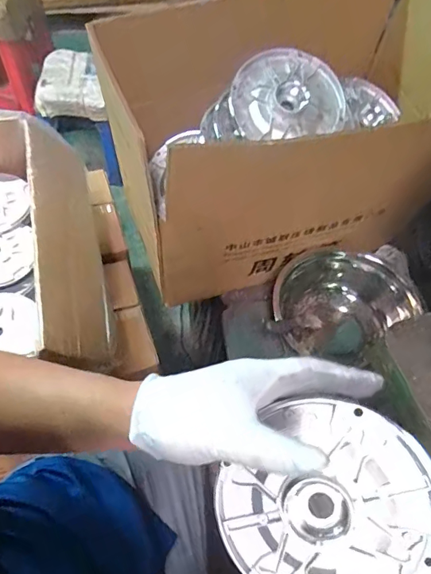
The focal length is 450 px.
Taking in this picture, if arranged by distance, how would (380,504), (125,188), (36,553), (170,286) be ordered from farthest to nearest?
(125,188) → (170,286) → (36,553) → (380,504)

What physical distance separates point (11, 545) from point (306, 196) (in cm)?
51.3

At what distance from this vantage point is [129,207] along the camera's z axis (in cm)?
172.9

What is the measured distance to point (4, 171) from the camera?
0.84 m

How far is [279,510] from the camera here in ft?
0.94

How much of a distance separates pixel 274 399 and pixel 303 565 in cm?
10.8

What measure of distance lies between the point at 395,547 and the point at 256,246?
1.552 ft

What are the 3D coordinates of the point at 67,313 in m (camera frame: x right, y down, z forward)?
(-0.258, 0.049, 0.761)

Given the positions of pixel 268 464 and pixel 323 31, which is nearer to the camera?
pixel 268 464

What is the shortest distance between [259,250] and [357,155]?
188 mm

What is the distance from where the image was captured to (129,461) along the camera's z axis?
56.1 cm

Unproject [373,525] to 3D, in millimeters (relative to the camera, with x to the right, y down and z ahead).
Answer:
(97, 148, 266)

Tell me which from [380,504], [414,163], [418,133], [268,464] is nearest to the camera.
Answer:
[268,464]

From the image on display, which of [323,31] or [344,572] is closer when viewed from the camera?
[344,572]

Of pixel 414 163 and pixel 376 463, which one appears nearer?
pixel 376 463

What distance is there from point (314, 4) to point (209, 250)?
1.218 ft

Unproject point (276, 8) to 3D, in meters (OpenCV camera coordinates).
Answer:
(0.080, -0.374, 0.682)

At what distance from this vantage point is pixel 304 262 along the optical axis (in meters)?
0.73

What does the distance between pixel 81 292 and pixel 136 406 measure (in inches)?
21.26

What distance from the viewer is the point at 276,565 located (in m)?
0.28

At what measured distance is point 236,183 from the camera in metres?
0.57

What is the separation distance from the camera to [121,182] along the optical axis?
5.744 ft

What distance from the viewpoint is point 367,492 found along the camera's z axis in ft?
0.89
